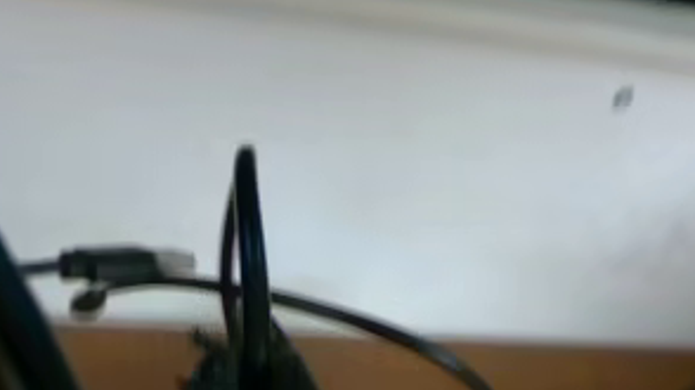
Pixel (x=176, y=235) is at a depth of 66.2cm.
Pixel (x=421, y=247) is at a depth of 73.0cm.
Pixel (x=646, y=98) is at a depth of 64.3cm.
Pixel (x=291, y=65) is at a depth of 55.5cm.
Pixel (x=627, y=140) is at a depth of 67.4cm.
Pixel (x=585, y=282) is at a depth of 81.4cm.
